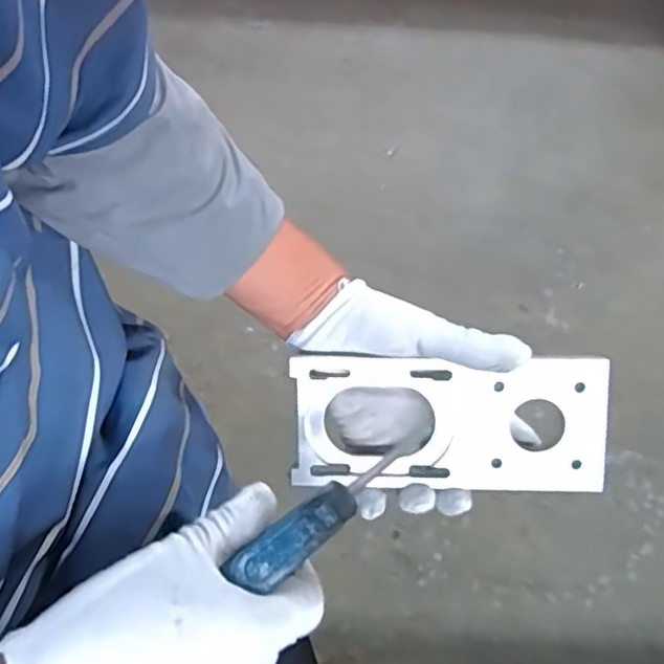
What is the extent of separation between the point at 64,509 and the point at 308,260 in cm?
20.4

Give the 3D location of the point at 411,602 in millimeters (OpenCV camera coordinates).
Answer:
(112, 382, 906)

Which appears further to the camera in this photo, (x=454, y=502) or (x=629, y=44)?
(x=629, y=44)

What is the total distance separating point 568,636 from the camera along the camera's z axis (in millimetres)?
886

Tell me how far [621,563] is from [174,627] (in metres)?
0.847

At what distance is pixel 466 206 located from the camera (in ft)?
3.730

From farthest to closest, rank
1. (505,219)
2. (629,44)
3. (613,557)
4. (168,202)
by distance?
(629,44) → (505,219) → (613,557) → (168,202)

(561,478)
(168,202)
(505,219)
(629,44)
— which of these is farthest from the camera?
(629,44)

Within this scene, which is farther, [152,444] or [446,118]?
[446,118]

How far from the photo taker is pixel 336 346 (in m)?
0.419

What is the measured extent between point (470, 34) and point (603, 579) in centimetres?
100.8

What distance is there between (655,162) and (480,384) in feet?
3.142

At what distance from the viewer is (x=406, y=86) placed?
1.182 m

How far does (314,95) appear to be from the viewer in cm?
117.4

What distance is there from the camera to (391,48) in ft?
3.979

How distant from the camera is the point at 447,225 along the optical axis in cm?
113.4

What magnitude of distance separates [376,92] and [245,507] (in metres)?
1.028

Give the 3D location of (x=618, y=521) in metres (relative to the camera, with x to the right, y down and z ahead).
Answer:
(0.417, 0.275, 0.935)

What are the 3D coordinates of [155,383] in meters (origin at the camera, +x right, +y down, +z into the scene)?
(-0.107, 0.031, 0.389)

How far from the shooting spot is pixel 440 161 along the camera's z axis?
1154 millimetres

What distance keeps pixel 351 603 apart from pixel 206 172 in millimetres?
723

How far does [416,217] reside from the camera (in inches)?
44.96

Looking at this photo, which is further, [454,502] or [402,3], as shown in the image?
[402,3]
